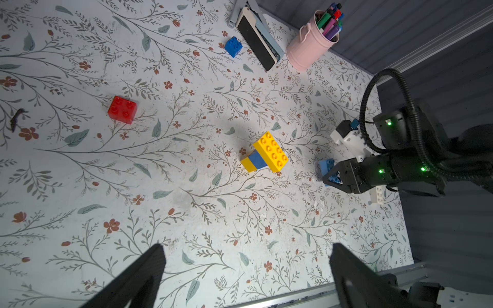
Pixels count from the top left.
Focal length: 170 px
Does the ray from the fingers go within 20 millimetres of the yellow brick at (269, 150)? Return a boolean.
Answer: false
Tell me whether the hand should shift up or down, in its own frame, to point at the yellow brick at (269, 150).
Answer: down
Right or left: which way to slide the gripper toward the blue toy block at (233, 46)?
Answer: left
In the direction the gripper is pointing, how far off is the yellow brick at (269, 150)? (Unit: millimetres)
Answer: 207 millimetres
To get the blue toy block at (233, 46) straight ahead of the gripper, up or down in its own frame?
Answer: up
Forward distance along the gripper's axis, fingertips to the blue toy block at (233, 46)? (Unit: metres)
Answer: 0.424 metres
